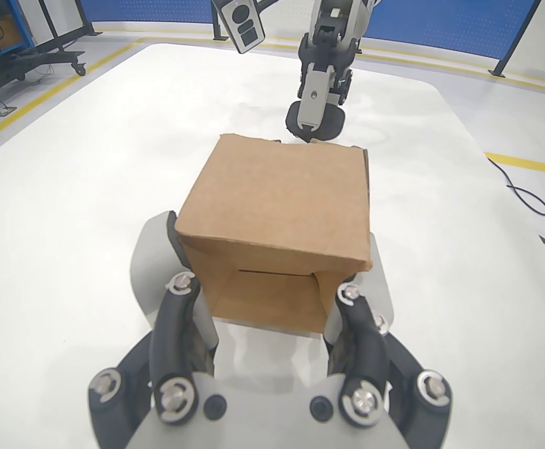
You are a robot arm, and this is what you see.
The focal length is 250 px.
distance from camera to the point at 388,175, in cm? 28.2 centimeters or so.
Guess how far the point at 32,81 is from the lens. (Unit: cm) Its depth is about 184.8 centimeters.
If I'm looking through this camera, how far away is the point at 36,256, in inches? It's 7.0 inches away.
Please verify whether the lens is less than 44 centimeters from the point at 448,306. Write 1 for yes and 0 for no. 1
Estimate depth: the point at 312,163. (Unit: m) Around 0.133 meters.
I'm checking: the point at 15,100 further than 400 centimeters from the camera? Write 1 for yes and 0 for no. 0
